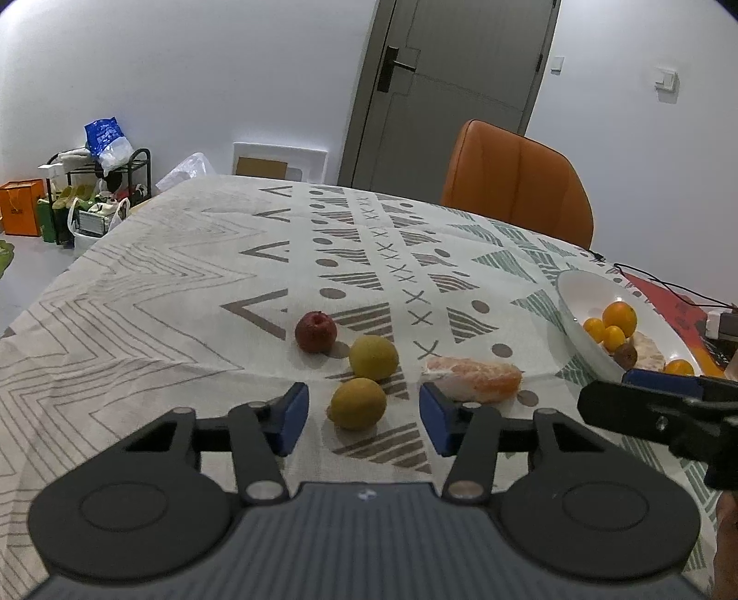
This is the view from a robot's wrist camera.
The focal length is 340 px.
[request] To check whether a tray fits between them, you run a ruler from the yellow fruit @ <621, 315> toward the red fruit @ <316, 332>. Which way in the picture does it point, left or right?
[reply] Left
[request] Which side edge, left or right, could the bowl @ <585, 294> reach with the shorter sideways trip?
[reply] Right
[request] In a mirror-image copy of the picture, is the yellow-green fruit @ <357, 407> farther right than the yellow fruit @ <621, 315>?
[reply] Yes
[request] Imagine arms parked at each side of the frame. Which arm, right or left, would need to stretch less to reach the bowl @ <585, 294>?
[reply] Right
